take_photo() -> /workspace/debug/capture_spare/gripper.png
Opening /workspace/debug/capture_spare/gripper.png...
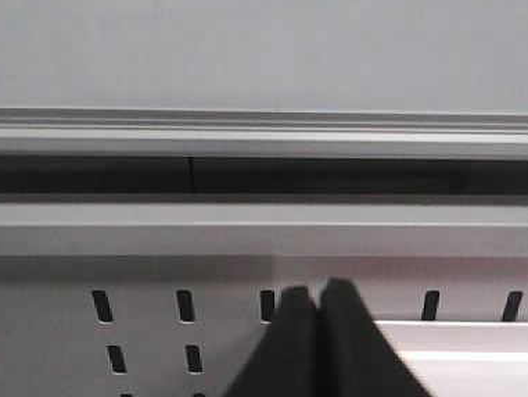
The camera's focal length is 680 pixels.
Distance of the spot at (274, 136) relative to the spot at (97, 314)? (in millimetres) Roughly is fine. 147 millimeters
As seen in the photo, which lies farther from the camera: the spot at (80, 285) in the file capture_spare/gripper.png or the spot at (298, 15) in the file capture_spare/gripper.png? the spot at (80, 285) in the file capture_spare/gripper.png
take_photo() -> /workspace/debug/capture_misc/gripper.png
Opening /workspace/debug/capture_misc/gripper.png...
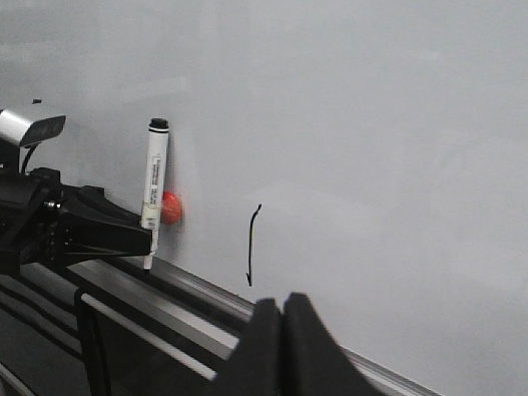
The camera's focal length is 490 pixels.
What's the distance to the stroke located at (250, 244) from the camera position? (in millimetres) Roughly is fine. 383 millimeters
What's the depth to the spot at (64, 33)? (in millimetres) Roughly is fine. 456 millimeters
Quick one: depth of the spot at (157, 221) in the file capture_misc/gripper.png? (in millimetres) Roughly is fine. 413 millimeters
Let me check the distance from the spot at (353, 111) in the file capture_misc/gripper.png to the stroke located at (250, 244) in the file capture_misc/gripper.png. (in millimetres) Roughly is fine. 145 millimeters
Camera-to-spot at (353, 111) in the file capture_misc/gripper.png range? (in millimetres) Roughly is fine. 287 millimeters
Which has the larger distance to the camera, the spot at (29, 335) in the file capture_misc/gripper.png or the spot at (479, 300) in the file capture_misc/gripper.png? the spot at (29, 335) in the file capture_misc/gripper.png
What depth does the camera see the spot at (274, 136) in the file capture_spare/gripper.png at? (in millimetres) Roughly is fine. 258 millimeters
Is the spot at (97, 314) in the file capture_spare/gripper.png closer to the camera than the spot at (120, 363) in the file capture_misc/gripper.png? yes
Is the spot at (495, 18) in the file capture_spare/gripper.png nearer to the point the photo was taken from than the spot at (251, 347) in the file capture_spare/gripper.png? yes
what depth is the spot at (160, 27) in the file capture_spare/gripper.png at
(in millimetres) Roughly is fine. 235 millimeters
